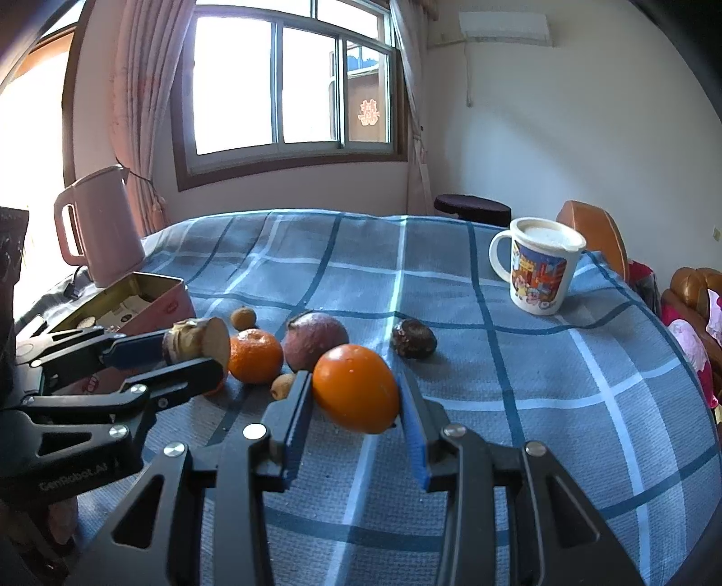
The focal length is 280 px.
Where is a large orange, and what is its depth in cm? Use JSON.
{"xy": [354, 385], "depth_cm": 10.3}
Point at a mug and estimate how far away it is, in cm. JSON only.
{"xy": [547, 249], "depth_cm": 22.8}
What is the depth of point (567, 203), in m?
1.07
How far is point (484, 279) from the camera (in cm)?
34.4
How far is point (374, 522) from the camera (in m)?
0.11
